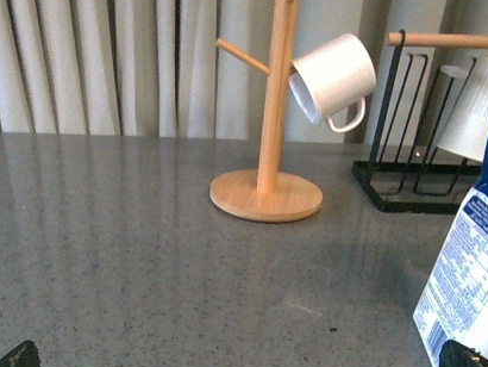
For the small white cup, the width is 3.1 in.
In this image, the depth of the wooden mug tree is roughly 18.5 in.
